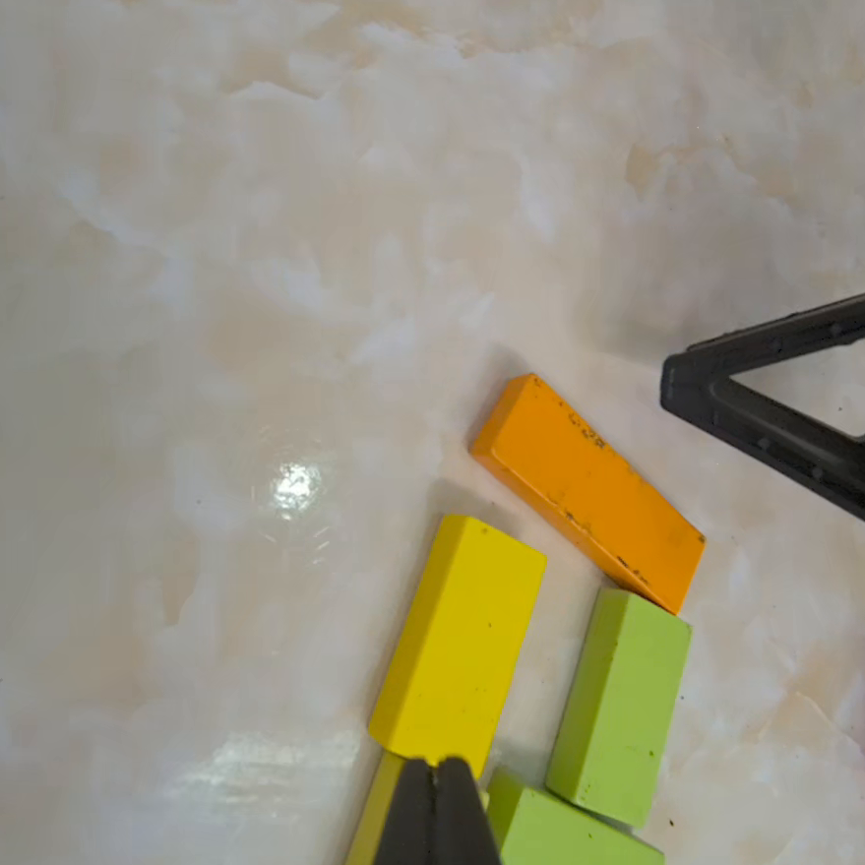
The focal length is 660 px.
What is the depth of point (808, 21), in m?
0.301
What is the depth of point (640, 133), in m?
0.245
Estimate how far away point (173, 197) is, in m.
0.167
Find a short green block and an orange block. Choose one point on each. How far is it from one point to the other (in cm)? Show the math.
Short green block: at (614, 731), depth ≈ 19.6 cm
Orange block: at (541, 449), depth ≈ 19.4 cm
Difference across the image ≈ 8.2 cm
Depth difference = 19.6 - 19.4 = 0.2 cm
Straight-line distance = √(difference across the image² + depth difference²) = √(8.2² + 0.2²) = 8.2 cm
